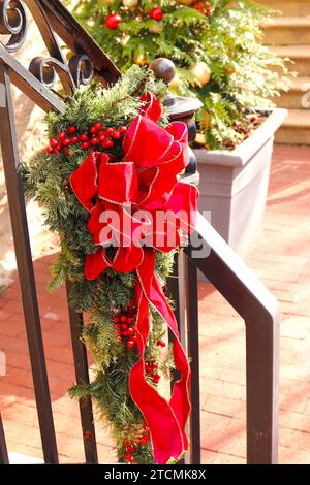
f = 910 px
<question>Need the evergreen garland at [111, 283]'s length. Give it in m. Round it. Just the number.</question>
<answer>0.7</answer>
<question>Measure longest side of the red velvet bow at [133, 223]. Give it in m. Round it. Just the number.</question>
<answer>0.6</answer>
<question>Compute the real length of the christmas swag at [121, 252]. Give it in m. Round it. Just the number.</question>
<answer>0.7</answer>
